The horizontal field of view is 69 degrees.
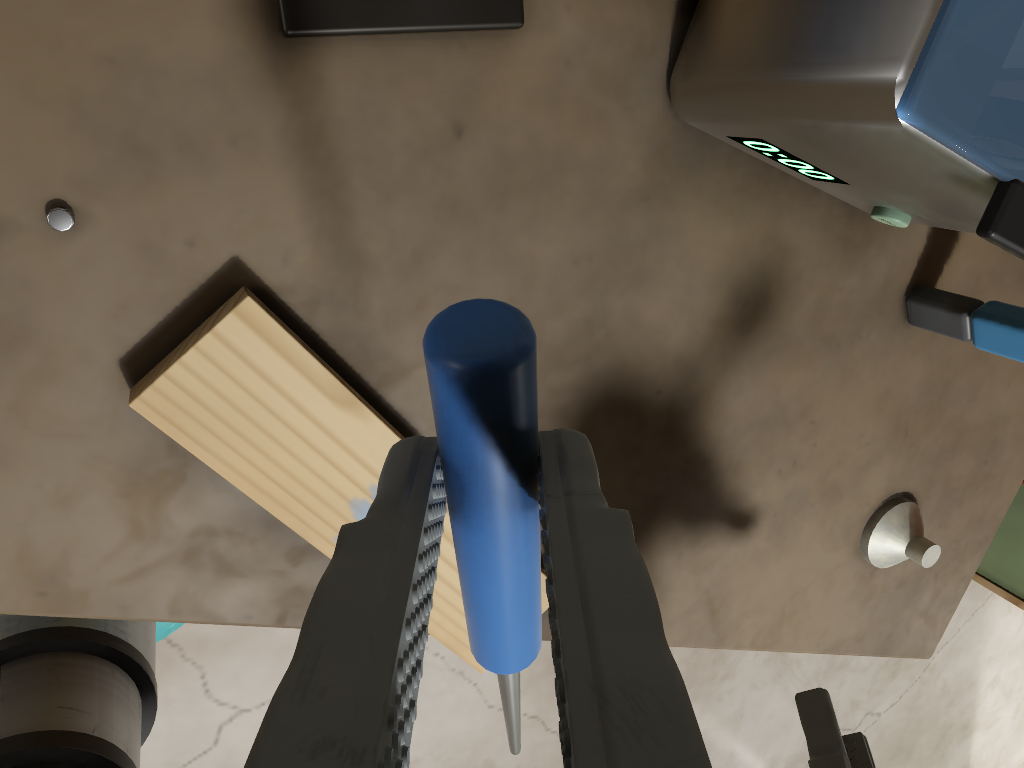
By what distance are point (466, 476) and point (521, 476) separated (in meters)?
0.011

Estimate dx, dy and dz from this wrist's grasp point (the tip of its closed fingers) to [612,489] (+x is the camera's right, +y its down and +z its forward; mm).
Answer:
(68, 48, 308)

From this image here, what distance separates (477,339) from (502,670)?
0.115 metres

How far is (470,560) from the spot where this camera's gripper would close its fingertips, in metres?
0.023

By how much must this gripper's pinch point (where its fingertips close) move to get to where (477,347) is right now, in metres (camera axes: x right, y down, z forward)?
(-0.001, -0.025, -0.037)

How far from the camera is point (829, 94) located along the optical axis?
0.985 ft

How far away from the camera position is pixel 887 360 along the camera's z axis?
54.0cm

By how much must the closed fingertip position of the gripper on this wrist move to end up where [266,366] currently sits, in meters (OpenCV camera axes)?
(-0.107, -0.027, 0.174)

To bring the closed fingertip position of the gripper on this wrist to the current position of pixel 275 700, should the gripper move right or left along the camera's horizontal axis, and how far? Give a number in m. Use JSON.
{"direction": "left", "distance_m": 0.023}

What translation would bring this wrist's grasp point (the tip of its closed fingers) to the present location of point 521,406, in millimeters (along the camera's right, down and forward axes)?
(6, -14, -28)

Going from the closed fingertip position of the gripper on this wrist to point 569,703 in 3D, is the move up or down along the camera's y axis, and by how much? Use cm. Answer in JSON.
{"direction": "down", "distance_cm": 1.8}

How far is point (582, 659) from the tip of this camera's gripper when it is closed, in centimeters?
7.7

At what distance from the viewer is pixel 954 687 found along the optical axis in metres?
2.545

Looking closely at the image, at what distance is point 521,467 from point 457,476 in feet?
0.043

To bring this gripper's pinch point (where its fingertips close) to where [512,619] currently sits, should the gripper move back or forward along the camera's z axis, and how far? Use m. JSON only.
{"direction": "forward", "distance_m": 0.021}

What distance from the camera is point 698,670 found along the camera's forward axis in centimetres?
196.4

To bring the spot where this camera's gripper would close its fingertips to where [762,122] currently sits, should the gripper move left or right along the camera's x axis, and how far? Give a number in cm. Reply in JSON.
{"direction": "right", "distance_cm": 12.1}

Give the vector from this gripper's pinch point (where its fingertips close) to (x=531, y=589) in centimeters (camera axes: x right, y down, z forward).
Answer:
(0.9, 3.2, 1.7)

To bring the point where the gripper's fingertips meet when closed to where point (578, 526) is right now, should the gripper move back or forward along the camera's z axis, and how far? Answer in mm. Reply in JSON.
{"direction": "back", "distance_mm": 45}

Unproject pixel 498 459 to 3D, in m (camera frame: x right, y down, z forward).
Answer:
(-0.003, 0.015, 0.145)
